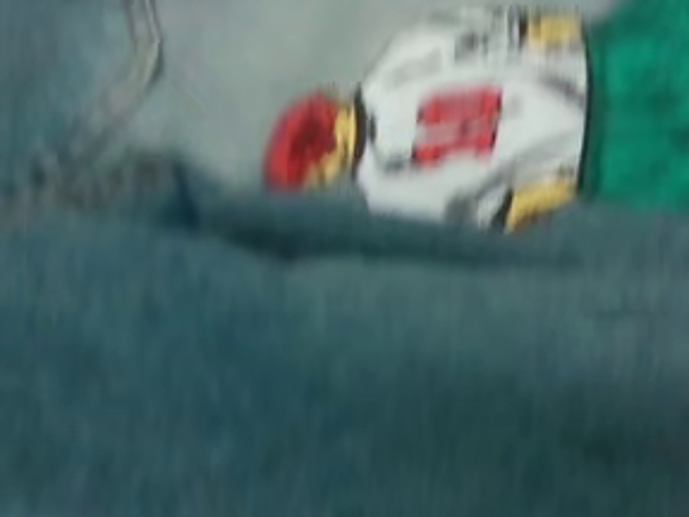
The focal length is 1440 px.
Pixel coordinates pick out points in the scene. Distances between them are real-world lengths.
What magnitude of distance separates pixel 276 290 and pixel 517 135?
0.063 metres

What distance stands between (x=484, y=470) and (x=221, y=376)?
2.38 inches

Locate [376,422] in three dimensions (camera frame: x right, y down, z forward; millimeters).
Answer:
(6, 32, 286)

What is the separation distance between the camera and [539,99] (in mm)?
314

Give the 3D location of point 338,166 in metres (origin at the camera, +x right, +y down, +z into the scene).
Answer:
(-0.001, -0.021, 0.328)

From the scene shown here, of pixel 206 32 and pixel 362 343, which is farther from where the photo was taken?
pixel 206 32

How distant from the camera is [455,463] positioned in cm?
27.8

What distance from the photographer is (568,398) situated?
26.9 centimetres

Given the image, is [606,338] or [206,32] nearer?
[606,338]

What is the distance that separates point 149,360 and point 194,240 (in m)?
0.027

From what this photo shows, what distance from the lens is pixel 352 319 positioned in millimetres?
289

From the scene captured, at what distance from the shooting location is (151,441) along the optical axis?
0.308 metres

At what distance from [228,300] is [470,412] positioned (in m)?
0.057

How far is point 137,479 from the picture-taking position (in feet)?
1.012

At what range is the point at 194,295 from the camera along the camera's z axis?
302 mm

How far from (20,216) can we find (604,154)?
13.5cm

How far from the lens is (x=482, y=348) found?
10.89 inches

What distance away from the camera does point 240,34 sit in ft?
1.174

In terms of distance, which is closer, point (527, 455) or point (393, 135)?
point (527, 455)

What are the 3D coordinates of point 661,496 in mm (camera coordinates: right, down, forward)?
(57, 43, 259)

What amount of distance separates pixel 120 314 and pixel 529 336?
9.1cm
